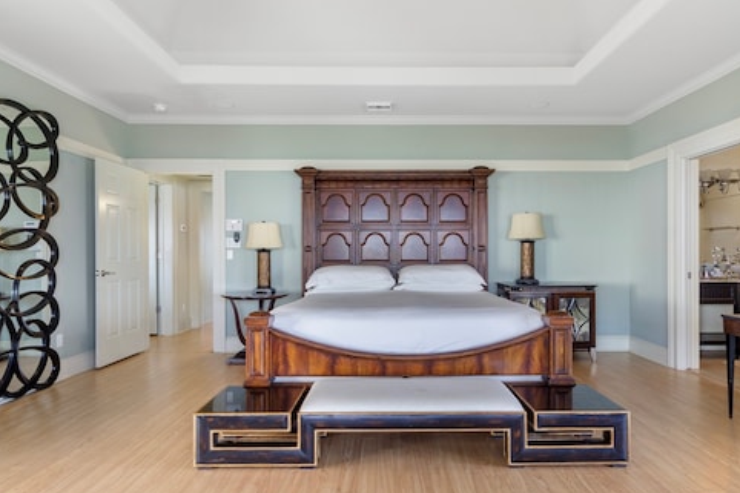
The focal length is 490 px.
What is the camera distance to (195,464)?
2.44 meters

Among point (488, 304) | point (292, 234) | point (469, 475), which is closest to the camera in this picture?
point (469, 475)

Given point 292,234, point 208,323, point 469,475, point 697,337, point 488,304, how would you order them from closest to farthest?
point 469,475
point 488,304
point 697,337
point 292,234
point 208,323

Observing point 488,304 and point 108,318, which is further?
point 108,318

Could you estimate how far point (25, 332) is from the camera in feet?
12.5

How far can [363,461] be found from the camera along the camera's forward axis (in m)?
2.50

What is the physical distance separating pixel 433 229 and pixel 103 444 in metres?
3.41

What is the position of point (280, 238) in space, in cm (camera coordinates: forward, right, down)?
(502, -91, -8)

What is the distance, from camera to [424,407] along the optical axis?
2366mm

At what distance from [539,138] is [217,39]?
334 centimetres

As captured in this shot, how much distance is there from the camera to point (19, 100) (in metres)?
3.88

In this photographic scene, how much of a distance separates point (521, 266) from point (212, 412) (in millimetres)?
3586

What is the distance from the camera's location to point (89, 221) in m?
4.71

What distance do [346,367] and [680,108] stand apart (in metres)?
3.80

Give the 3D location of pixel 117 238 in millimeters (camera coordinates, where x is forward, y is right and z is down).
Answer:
(4891, -2467, -74)

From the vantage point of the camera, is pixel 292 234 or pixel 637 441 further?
pixel 292 234

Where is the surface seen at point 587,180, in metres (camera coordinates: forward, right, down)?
(5.22, 2.37, -0.72)

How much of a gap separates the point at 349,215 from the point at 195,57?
79.6 inches

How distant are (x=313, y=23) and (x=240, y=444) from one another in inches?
127

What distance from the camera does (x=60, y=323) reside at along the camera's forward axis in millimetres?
4310

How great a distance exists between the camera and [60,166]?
4.33 meters

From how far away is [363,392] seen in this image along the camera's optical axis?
2493 millimetres

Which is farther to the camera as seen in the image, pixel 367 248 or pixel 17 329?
pixel 367 248
